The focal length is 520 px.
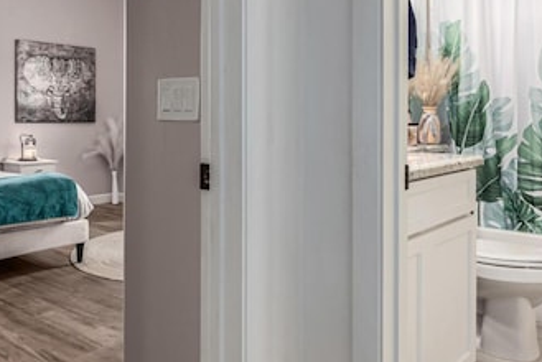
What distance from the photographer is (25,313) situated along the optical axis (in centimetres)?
292

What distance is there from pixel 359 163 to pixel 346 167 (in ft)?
0.12

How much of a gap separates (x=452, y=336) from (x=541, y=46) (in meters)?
1.74

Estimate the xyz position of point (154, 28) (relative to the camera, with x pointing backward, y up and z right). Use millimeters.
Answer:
(-1471, 446, -342)

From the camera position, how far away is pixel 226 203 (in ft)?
3.86

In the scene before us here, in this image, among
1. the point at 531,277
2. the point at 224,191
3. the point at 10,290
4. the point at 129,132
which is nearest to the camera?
the point at 224,191

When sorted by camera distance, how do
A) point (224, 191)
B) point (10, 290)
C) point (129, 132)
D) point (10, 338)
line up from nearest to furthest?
point (224, 191) < point (129, 132) < point (10, 338) < point (10, 290)

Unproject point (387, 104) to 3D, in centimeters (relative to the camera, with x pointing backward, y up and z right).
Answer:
(-119, 18, 27)

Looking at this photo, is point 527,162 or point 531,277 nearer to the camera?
point 531,277

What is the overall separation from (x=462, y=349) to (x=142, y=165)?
1.37 m

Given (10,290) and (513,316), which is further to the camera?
(10,290)

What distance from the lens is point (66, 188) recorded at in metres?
3.81

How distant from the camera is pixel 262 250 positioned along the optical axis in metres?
1.22

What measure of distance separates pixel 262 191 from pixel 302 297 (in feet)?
1.00

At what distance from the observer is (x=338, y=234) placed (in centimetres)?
127

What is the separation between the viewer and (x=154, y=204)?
5.07 ft

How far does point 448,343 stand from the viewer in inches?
75.1

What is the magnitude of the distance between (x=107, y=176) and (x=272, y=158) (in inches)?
221

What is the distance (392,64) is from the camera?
1.19 meters

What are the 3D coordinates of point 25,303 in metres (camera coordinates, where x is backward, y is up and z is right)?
(-3.08, -0.69, -1.41)

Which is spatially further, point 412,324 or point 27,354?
point 27,354

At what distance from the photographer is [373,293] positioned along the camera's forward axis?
1233mm

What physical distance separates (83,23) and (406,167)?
5686 millimetres
